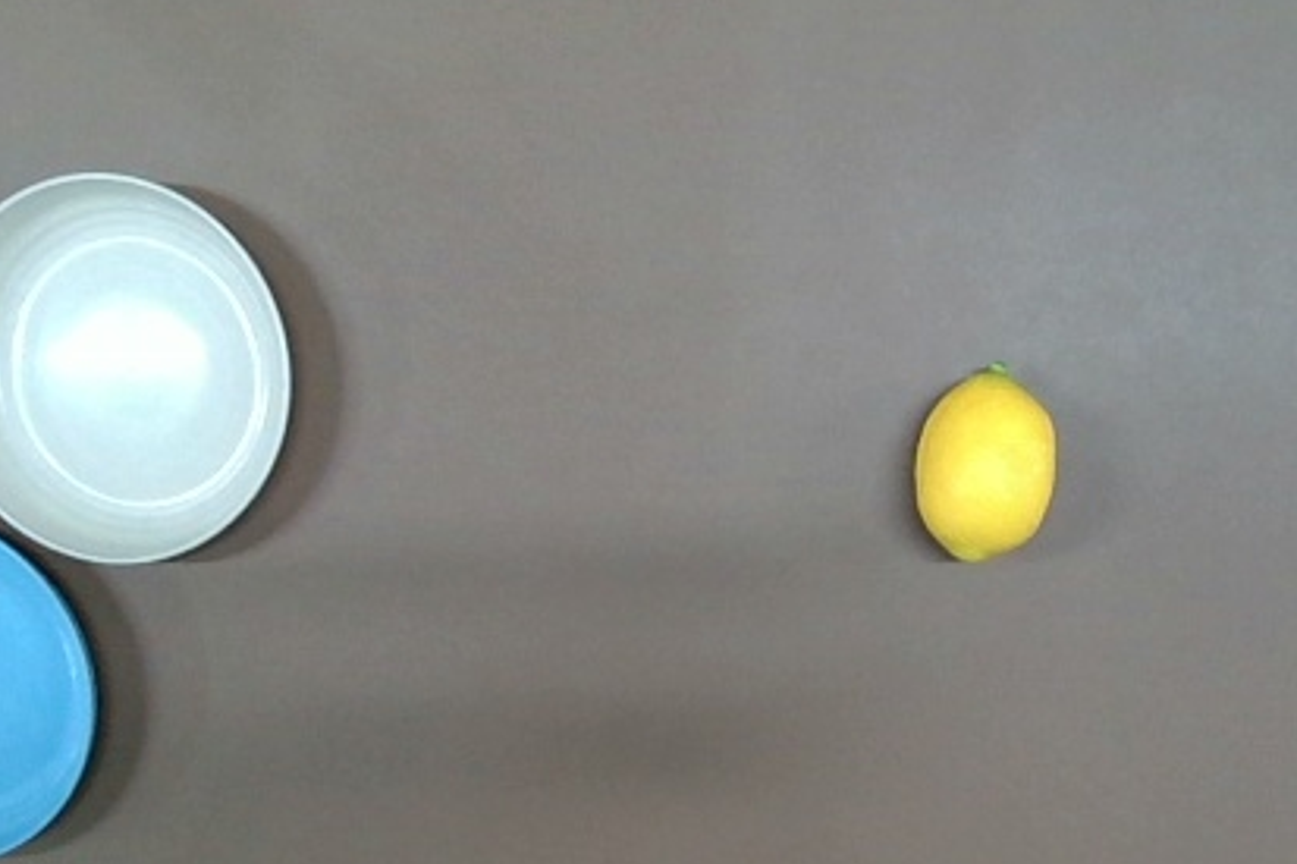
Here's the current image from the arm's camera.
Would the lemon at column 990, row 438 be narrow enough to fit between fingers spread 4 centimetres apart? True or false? false
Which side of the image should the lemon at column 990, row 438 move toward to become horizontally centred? left
